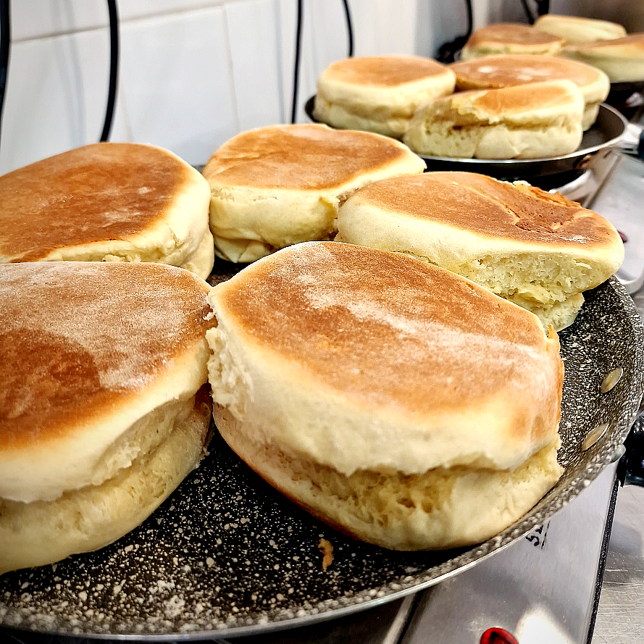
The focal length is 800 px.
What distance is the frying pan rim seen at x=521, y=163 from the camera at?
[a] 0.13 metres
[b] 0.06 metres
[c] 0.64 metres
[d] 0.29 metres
[c] 0.64 metres
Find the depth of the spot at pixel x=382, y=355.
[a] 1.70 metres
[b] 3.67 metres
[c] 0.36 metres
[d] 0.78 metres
[c] 0.36 metres
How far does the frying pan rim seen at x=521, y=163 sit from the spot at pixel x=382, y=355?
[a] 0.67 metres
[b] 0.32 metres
[b] 0.32 metres
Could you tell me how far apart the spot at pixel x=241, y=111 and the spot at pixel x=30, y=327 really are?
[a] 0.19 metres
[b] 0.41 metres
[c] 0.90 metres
[b] 0.41 metres
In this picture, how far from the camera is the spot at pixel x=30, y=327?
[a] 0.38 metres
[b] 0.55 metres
[a] 0.38 metres
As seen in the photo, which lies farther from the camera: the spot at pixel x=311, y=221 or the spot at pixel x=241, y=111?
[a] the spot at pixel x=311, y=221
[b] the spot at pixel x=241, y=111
[b] the spot at pixel x=241, y=111
